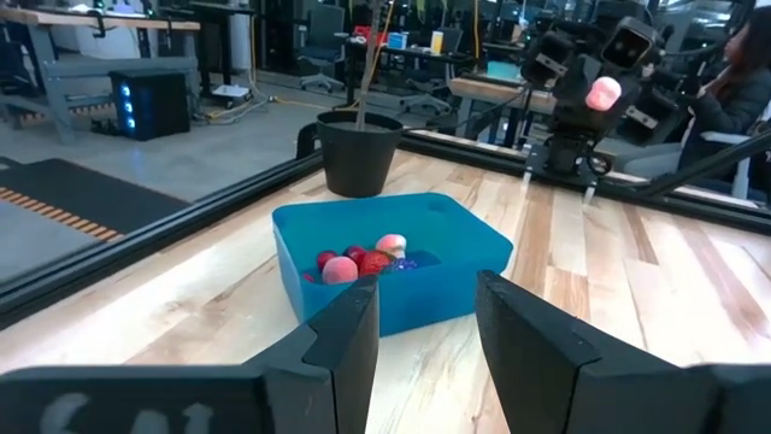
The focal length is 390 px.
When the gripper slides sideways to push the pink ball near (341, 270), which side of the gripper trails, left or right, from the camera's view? right
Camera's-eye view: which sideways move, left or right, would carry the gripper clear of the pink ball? right
